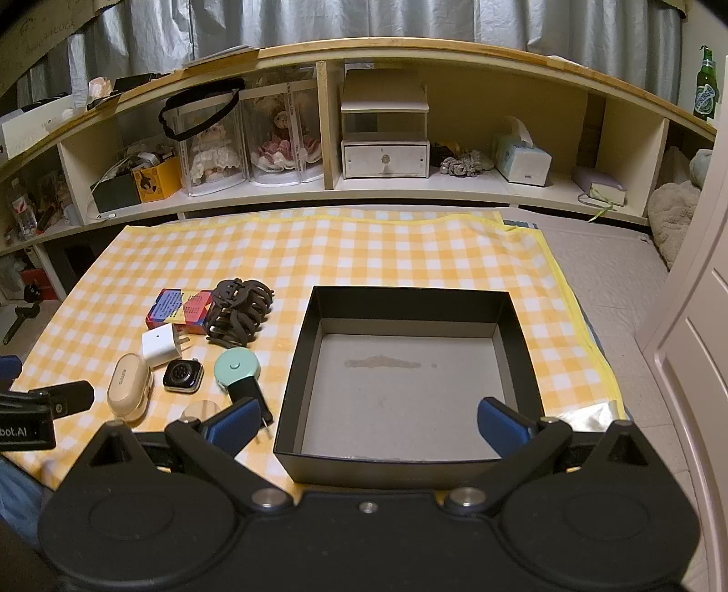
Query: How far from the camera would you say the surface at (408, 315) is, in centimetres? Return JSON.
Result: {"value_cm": 35.3}
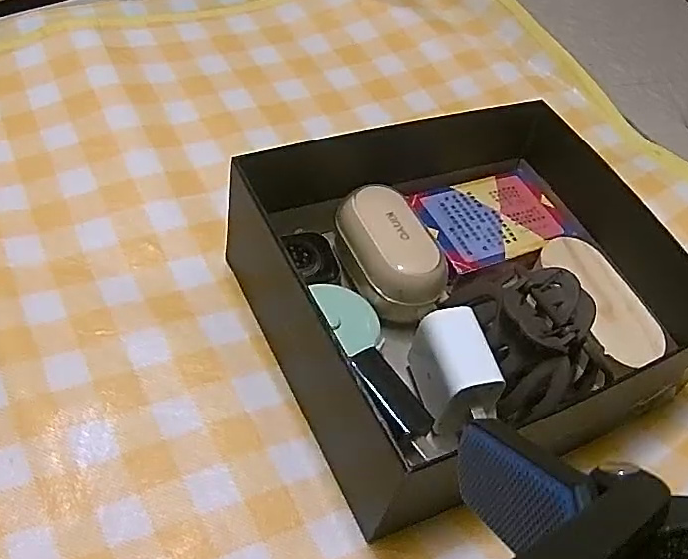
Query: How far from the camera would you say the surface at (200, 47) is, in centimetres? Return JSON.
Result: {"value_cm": 49.6}
